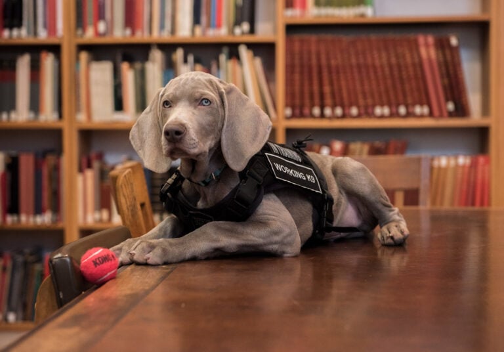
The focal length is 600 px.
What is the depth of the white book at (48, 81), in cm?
318.4
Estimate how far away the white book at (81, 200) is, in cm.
321.5
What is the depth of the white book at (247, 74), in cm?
310.4
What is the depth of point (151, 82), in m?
3.123
